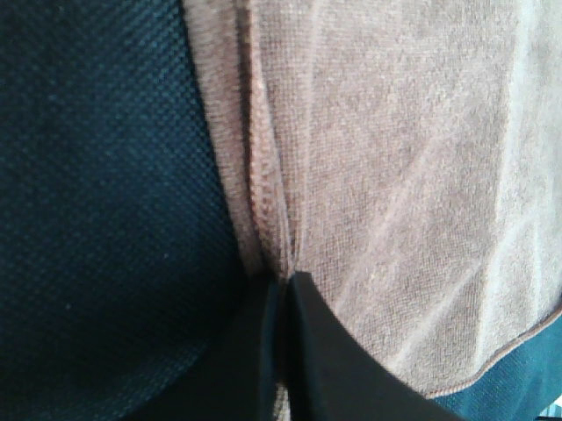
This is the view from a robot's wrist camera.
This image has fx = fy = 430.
### Guess how far pixel 191,112 is from the lens.
9.9 centimetres.

### How far does the camera sit from the towel at 394,176? If something is missing from the image, reply 'NOT_FOUND'.
14.9 centimetres.

